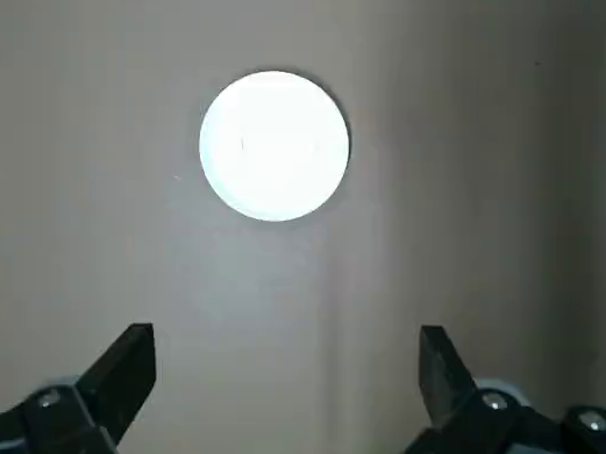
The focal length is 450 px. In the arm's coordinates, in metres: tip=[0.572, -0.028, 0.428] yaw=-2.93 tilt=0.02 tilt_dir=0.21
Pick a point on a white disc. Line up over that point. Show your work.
White disc: pixel (275, 144)
Going straight down, the gripper lands at: (318, 184)
Error right in the picture ≈ -0.055 m
Error up in the picture ≈ 0.051 m
Picture right, in the arm's axes = (cos(yaw), sin(yaw)) = (cos(-2.93), sin(-2.93)) = (-0.978, -0.210)
Picture up, in the arm's axes = (-sin(yaw), cos(yaw)) = (0.210, -0.978)
Move = error right × picture right + error up × picture up = -0.055 × (-0.978, -0.210) + 0.051 × (0.210, -0.978) = (0.065, -0.038) m
New position = tip + move = (0.572, -0.028) + (0.065, -0.038) = (0.637, -0.066) m
Distance to move = √(0.065² + (-0.038)²) = 0.075 m
Lined up already (within 0.02 m)? 0.075 ≥ 0.02, so no
